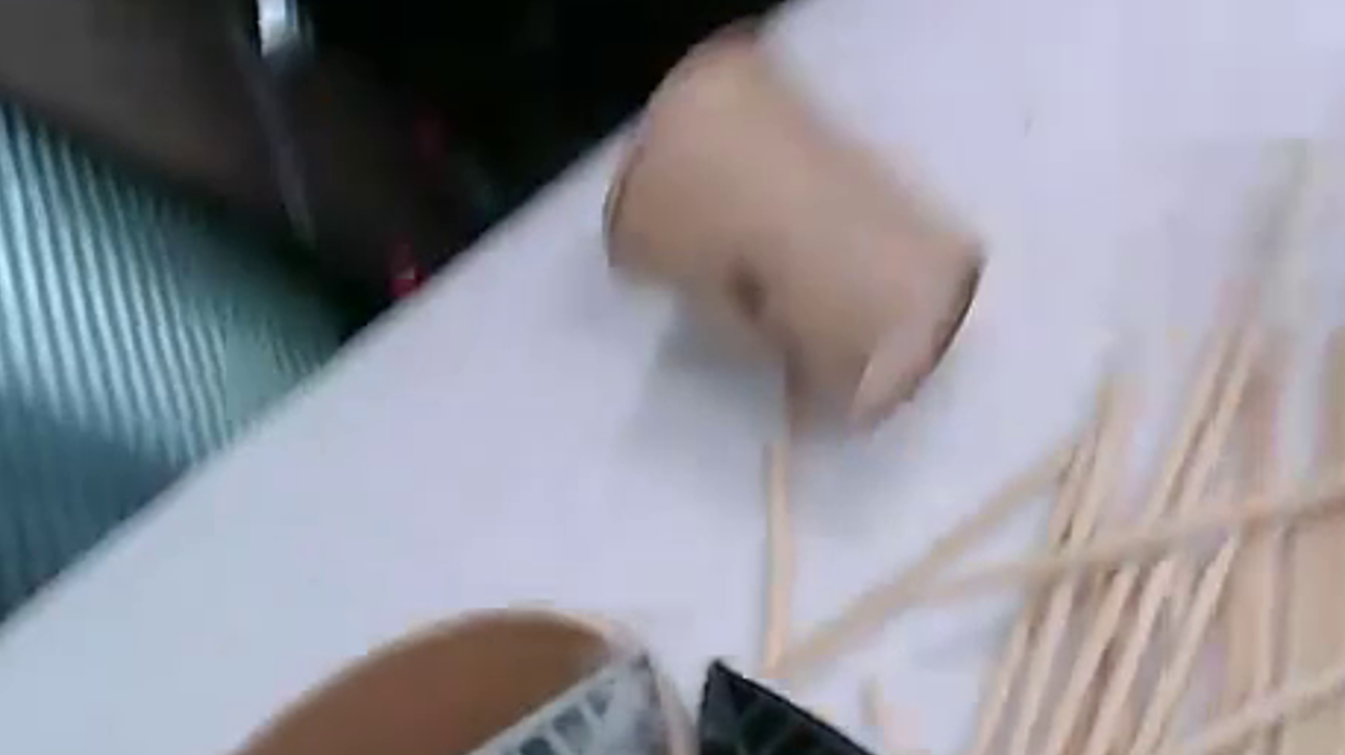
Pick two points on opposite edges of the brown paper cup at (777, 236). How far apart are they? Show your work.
Physical span: about 9.3 cm
Edges: (647, 115), (927, 375)
Span in the image = sqrt((927 - 647)^2 + (375 - 115)^2) = 382 px
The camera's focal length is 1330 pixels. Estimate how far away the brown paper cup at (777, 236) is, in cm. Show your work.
Depth = focal length * physical span / span in the image = 1330 * 9.3 / 382 = 32.4 cm
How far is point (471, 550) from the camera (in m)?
0.384
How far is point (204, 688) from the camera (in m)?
0.411
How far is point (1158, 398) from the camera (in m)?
0.326
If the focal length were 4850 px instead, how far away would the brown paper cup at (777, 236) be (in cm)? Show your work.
Depth = focal length * physical span / span in the image = 4850 * 9.3 / 382 = 118.1 cm
